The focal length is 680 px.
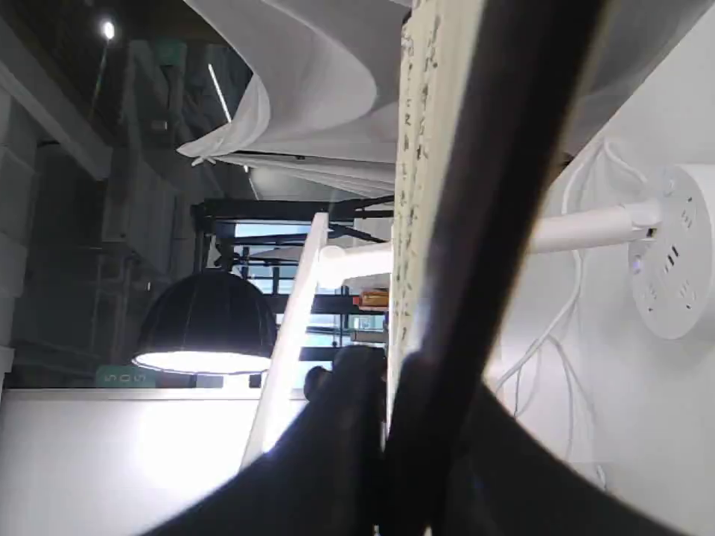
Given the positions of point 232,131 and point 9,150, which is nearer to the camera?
point 232,131

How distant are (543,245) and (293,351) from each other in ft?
0.775

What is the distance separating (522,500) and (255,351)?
12.841ft

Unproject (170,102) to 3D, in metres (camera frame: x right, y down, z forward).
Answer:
(-1.687, -1.507, 6.208)

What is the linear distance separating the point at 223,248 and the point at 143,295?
1436mm

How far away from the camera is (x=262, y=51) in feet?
6.894

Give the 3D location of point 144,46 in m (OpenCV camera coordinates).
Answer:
(-1.897, -1.979, 6.101)

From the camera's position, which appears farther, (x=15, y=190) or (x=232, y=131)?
(x=15, y=190)

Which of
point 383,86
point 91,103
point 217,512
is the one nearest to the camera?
point 217,512

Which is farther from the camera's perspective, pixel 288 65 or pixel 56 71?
pixel 56 71

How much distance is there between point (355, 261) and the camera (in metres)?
0.512

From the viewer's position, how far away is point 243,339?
12.755 feet

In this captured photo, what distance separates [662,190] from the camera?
1.793ft

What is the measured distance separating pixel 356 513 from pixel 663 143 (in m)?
0.629

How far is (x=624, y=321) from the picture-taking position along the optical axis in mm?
702

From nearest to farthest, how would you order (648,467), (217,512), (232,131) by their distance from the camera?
(217,512)
(648,467)
(232,131)

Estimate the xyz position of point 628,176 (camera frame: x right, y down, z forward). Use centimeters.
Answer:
(28.2, -9.5, 68.5)

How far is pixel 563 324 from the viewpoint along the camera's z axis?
89.9 centimetres

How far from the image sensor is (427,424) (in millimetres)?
83

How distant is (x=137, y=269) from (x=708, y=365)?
5637 millimetres

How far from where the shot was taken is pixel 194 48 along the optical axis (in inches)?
242.39

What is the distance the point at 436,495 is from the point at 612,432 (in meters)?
0.738

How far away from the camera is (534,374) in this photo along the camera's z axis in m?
1.035
